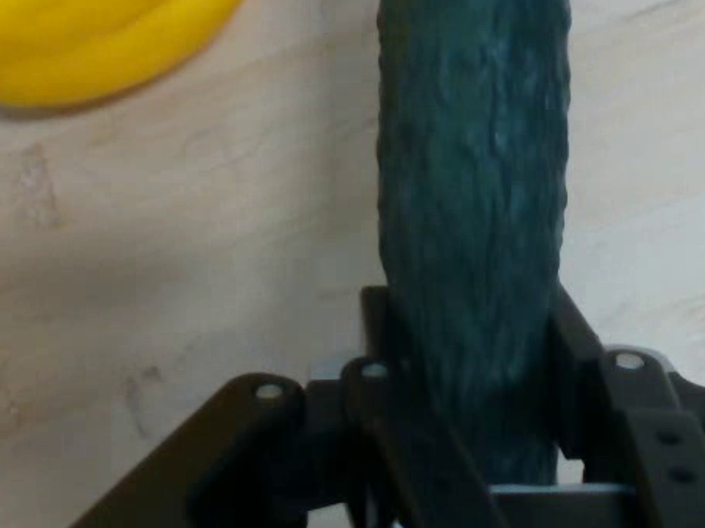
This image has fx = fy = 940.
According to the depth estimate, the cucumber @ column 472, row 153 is 16 cm from the camera.
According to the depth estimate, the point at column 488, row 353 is 17 cm from the camera.
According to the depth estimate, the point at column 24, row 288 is 27 cm from the camera.
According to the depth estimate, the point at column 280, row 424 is 14 cm from the camera.
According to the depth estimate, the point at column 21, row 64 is 22 cm from the camera.
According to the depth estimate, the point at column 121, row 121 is 27 cm from the camera.
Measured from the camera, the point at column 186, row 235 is 26 cm away.
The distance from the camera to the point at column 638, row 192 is 26 cm.
